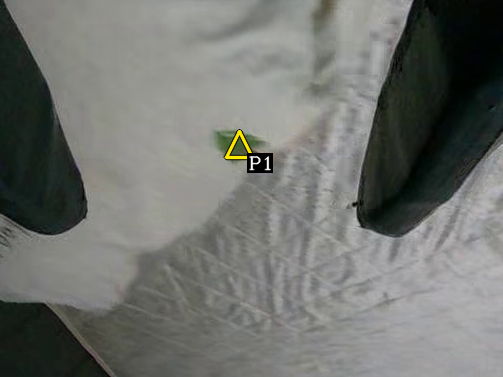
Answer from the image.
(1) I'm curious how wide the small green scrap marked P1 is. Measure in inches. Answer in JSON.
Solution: {"answer_in": 1.6}
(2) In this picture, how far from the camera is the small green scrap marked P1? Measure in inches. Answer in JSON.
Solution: {"answer_in": 15.6}
